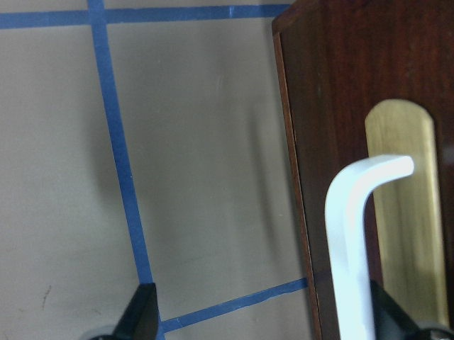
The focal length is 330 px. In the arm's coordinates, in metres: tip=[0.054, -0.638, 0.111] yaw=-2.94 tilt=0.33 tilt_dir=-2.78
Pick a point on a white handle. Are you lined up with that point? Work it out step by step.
White handle: pixel (350, 189)
Spot straight below the gripper: (201, 234)
Offset right in the image: about 0.033 m
Offset up in the image: about 0.049 m
Image right, in the arm's axes = (cos(yaw), sin(yaw)) = (cos(-2.94), sin(-2.94)) = (-0.980, -0.200)
Image up, in the arm's axes = (-sin(yaw), cos(yaw)) = (0.200, -0.980)
Move = offset right * image right + offset up * image up = 0.033 * (-0.980, -0.200) + 0.049 * (0.200, -0.980) = (-0.023, -0.055) m
Goal = tip + move = (0.054, -0.638) + (-0.023, -0.055) = (0.031, -0.693) m
Distance to move = sqrt((-0.023)^2 + (-0.055)^2) = 0.060 m
Lined up (within 0.02 m)? 0.060 >= 0.02, so no
